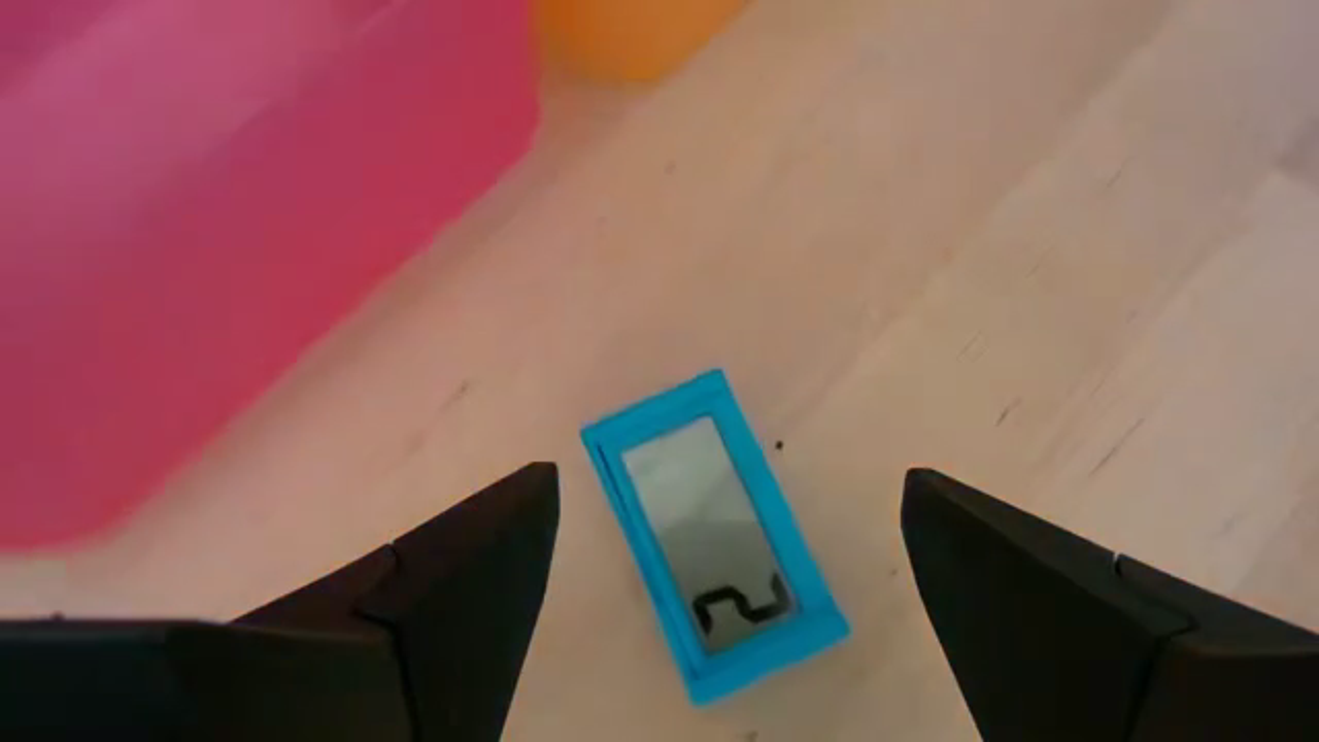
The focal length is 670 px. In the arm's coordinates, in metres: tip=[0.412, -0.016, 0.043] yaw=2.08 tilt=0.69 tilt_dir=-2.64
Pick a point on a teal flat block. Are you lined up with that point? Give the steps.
Teal flat block: at (709, 541)
Going straight down, the gripper lands at: (710, 524)
Gap right in the picture ≈ 0.000 m
Gap up in the picture ≈ -0.004 m
Picture right, in the arm's axes = (cos(yaw), sin(yaw)) = (cos(2.08), sin(2.08)) = (-0.487, 0.873)
Picture up, in the arm's axes = (-sin(yaw), cos(yaw)) = (-0.873, -0.487)
Move = gap right × picture right + gap up × picture up = 0.000 × (-0.487, 0.873) + (-0.004) × (-0.873, -0.487) = (0.003, 0.002) m
Target = tip + move = (0.412, -0.016) + (0.003, 0.002) = (0.415, -0.014) m
Length of the move = √(0.003² + 0.002²) = 0.004 m
Lined up (within 0.02 m)? 0.004 < 0.02, so yes
